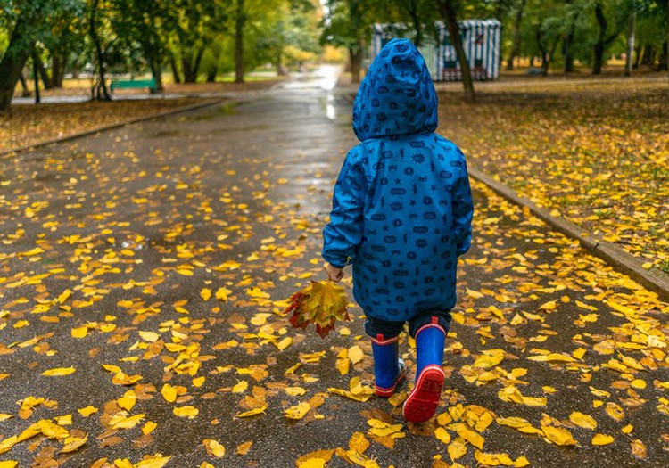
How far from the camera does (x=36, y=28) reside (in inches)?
657

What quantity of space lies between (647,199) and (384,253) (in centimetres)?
528

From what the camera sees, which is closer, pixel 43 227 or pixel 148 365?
pixel 148 365

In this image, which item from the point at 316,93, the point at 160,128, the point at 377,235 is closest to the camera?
the point at 377,235

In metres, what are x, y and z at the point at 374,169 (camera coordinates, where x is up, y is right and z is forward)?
(0.29, 0.18, 2.62)

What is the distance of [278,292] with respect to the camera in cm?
474

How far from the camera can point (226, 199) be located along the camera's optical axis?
7953 mm

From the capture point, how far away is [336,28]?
3672 centimetres

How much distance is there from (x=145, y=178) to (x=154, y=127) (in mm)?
7944

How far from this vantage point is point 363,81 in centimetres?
269

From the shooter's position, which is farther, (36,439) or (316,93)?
(316,93)

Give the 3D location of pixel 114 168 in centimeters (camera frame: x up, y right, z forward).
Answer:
(118, -393, 1043)

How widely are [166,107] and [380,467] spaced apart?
872 inches

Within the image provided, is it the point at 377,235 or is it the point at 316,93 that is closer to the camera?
the point at 377,235

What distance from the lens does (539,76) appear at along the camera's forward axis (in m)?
37.9

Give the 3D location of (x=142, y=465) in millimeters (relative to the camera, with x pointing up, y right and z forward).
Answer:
(-1055, -875, 2652)

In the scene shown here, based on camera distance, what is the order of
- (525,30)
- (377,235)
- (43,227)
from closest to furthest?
(377,235) → (43,227) → (525,30)

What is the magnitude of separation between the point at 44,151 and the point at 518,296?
11.6 metres

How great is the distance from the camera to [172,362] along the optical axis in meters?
3.62

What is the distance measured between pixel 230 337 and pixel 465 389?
1613 mm

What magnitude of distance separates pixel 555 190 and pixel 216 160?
20.5ft

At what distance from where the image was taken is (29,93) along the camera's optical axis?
32.1 metres

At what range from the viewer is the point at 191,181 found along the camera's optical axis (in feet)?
30.1
